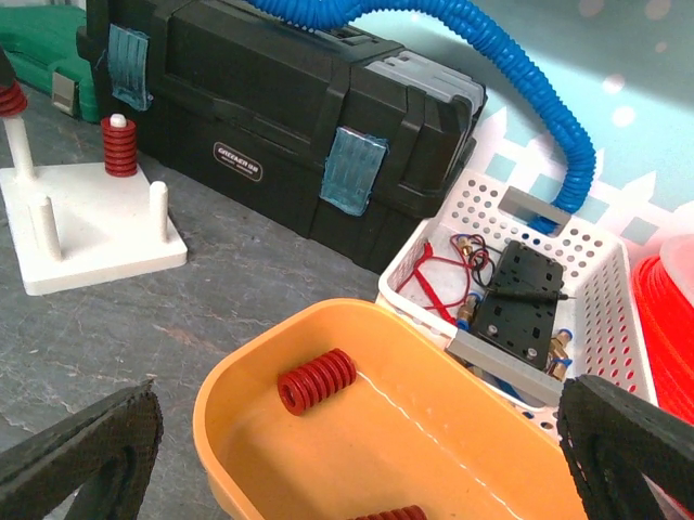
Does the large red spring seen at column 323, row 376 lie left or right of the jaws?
Left, as far as I can tell.
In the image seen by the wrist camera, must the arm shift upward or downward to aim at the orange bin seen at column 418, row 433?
Go down to aim at the orange bin.
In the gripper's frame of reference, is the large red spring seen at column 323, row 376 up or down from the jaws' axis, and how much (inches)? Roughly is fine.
You'd move 5 in down.
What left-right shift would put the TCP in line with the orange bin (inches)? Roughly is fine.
Probably 2 in to the right.
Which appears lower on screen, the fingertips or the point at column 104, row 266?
The fingertips are lower in the frame.
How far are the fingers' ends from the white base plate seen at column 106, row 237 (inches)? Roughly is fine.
The gap is 13 in.
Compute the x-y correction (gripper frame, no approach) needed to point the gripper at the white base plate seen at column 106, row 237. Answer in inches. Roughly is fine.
You'd move 8 in to the left and 3 in down.
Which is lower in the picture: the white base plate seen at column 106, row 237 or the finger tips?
The finger tips are lower in the picture.
